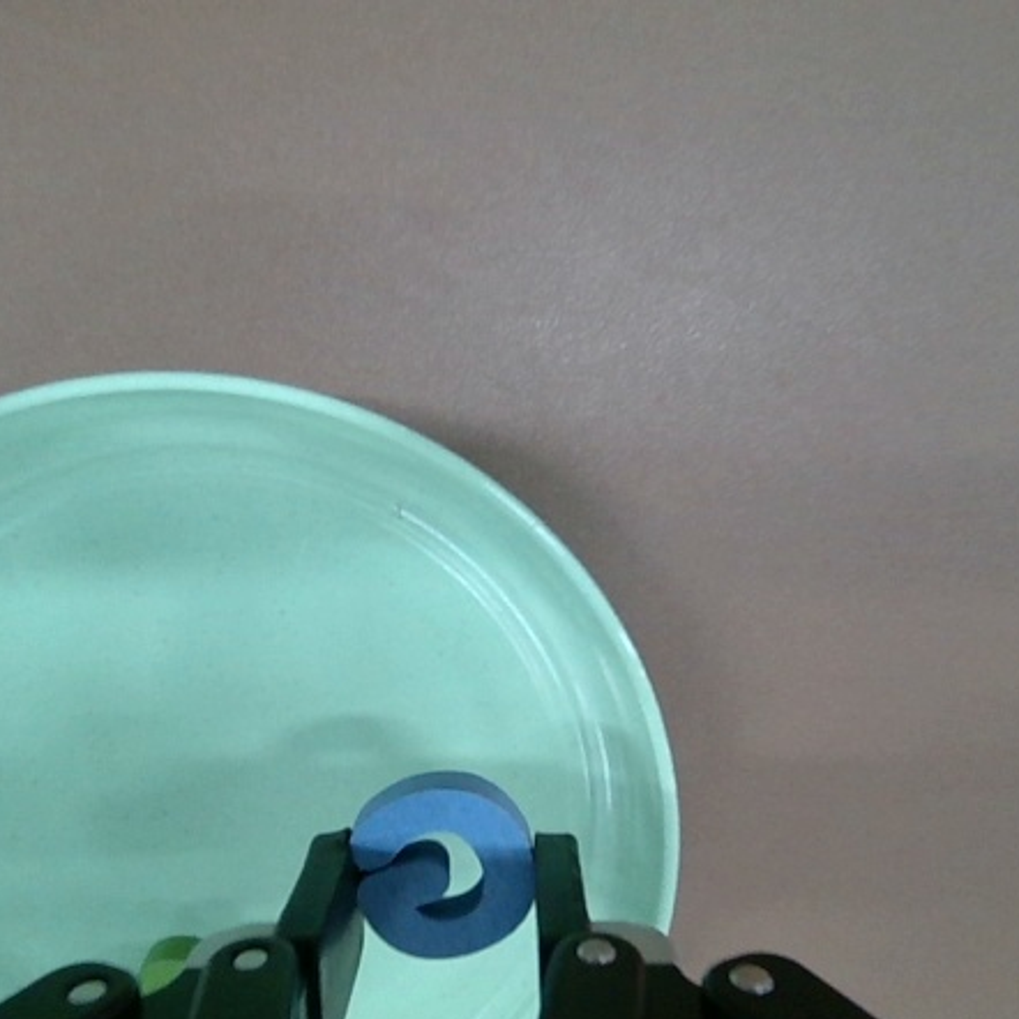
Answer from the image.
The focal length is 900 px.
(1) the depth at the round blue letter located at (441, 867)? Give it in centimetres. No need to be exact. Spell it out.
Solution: fifteen centimetres
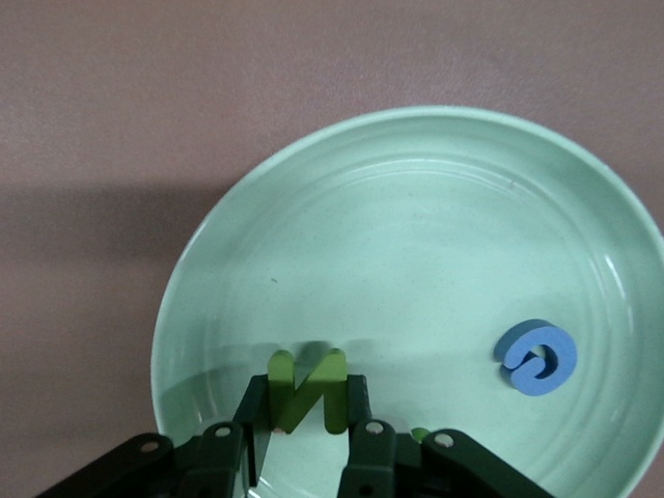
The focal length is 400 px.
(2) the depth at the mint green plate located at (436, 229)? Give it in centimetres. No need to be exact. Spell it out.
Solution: sixteen centimetres
